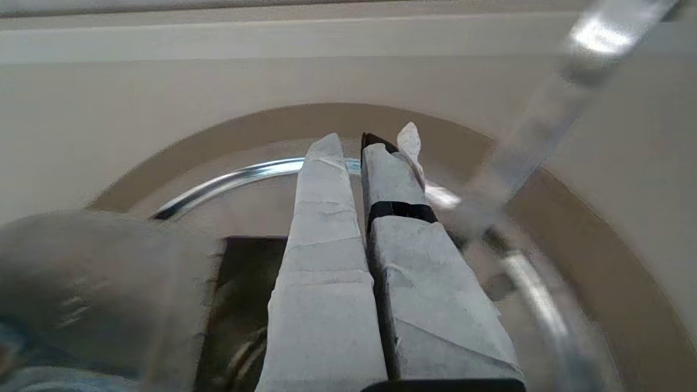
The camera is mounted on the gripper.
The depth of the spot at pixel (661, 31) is 0.27 metres.
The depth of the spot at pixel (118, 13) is 0.32 metres.
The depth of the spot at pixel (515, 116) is 0.27 metres.
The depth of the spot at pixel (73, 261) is 0.21 metres.
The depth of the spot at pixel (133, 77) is 0.31 metres.
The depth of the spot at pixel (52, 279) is 0.21 metres.
